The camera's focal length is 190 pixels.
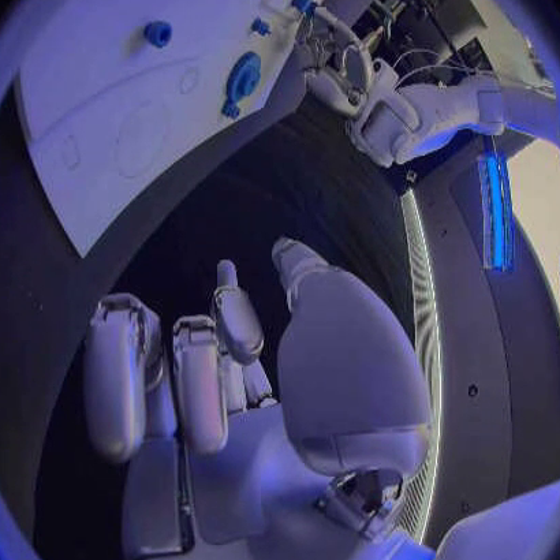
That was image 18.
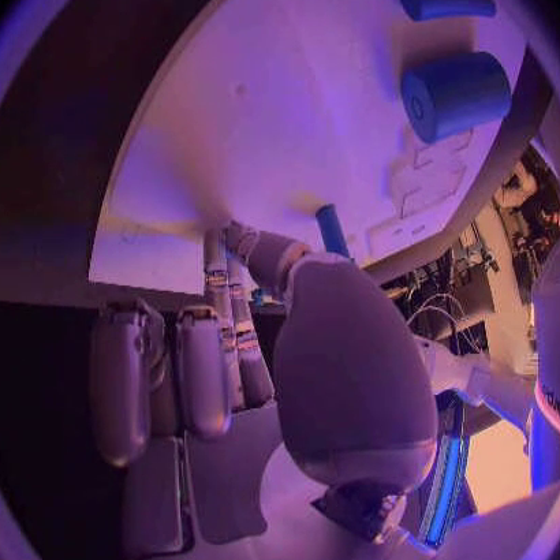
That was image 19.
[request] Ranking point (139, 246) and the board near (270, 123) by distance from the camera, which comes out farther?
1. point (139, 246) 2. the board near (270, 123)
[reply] 1. point (139, 246)
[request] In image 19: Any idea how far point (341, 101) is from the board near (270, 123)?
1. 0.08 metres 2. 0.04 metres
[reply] 2. 0.04 metres
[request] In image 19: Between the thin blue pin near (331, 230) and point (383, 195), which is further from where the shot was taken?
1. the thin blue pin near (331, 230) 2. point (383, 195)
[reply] 2. point (383, 195)
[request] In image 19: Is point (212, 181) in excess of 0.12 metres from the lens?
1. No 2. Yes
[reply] 1. No
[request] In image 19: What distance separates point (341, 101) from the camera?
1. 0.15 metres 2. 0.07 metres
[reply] 2. 0.07 metres
